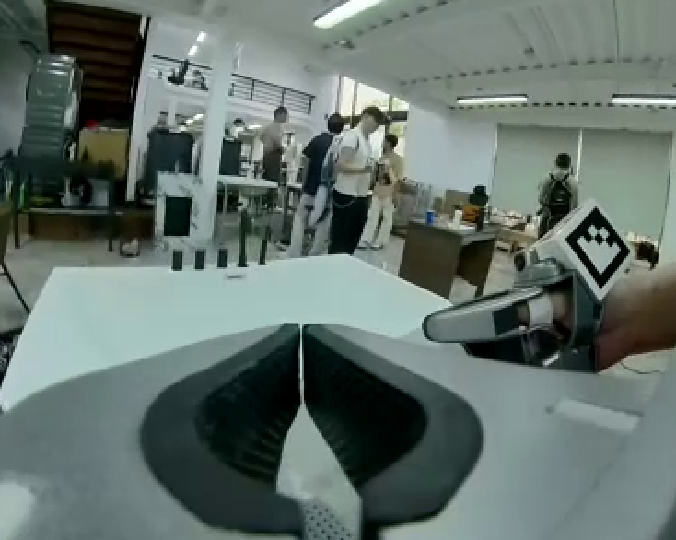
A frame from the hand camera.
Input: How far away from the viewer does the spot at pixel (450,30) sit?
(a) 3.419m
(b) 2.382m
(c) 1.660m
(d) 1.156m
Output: (b) 2.382m
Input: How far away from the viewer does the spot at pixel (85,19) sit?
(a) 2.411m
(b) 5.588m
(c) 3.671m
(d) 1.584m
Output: (d) 1.584m
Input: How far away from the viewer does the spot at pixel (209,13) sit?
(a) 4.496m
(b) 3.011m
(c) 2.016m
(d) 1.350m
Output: (c) 2.016m
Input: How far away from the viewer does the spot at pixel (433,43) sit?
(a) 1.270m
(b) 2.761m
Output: (b) 2.761m
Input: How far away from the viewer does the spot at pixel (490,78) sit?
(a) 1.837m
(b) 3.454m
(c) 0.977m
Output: (b) 3.454m
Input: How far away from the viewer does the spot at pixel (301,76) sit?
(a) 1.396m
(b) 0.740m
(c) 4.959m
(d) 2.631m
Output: (c) 4.959m
